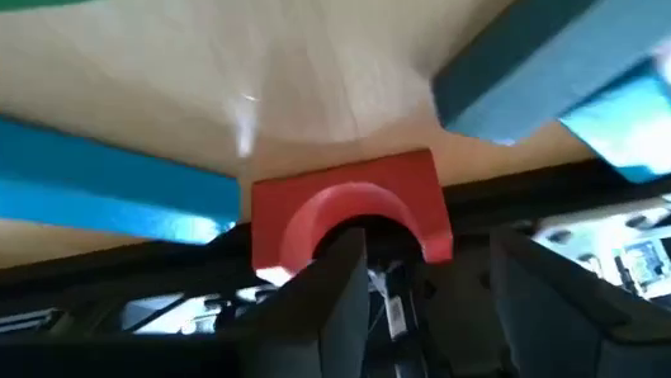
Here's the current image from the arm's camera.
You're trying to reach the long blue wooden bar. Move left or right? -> left
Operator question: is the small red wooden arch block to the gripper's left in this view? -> yes
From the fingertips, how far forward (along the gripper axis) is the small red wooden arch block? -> 4.3 centimetres
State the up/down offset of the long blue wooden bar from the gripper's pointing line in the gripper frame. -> up by 1.8 centimetres
